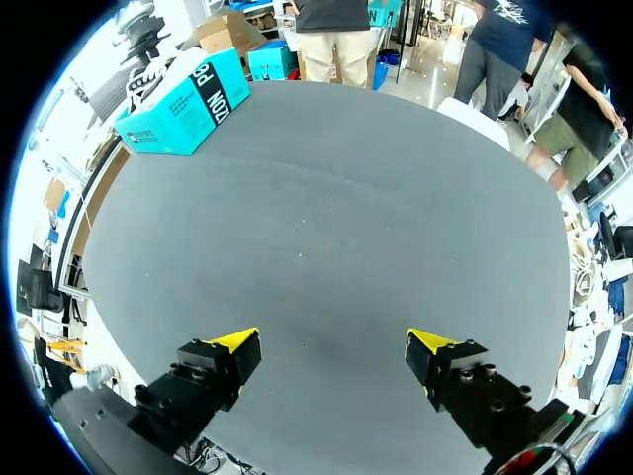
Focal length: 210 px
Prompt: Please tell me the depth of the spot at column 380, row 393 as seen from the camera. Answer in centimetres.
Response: 18.7cm

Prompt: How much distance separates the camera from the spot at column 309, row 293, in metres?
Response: 0.225m

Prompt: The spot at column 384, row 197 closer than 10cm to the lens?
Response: no

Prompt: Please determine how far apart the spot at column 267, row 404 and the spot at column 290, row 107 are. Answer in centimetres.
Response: 48.5cm

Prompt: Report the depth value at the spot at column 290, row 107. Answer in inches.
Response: 13.2in

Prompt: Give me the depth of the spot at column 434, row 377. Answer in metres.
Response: 0.068m

